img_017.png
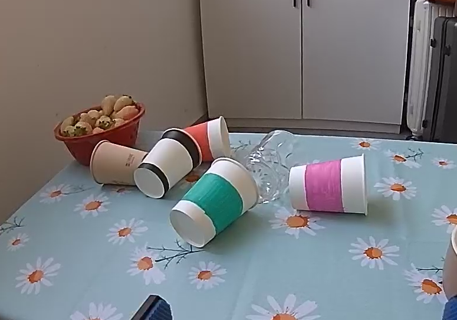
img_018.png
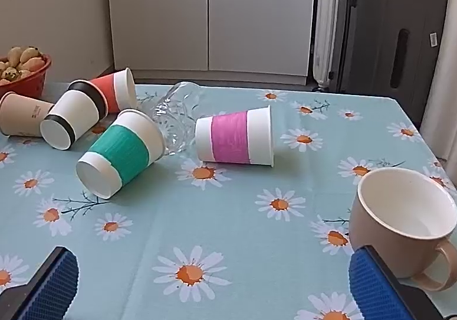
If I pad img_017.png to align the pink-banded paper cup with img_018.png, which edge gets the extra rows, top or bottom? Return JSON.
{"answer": "bottom"}
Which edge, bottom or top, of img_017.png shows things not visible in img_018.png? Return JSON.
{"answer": "top"}
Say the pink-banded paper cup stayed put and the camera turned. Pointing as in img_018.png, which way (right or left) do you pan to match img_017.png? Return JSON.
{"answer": "left"}
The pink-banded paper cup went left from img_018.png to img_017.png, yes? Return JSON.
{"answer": "no"}
